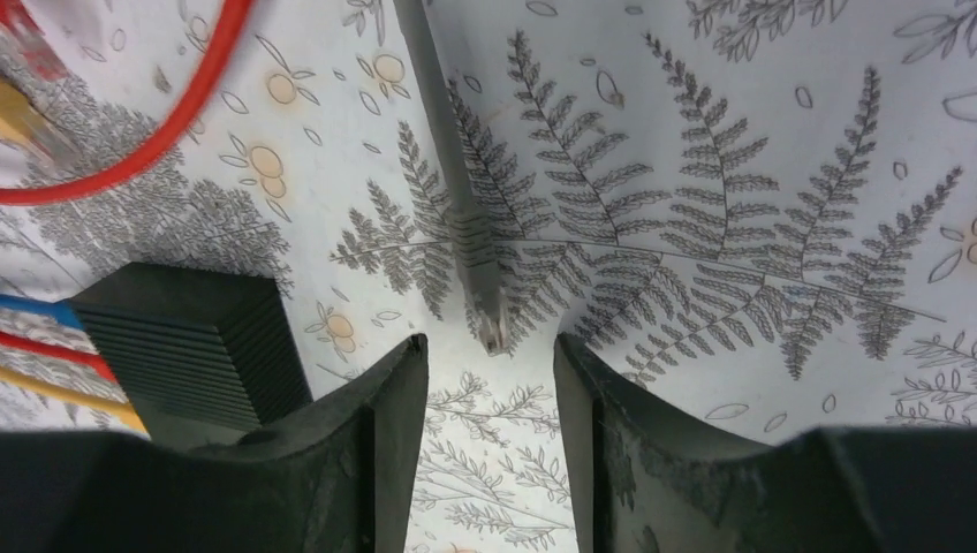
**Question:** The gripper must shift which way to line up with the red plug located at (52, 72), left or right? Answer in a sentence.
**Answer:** To bring the tool in line with the red plug located at (52, 72), nudge it left.

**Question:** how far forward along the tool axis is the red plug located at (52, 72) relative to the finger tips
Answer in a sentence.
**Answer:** Along where the gripper points, the separation between its tips and the red plug located at (52, 72) is 6.8 centimeters.

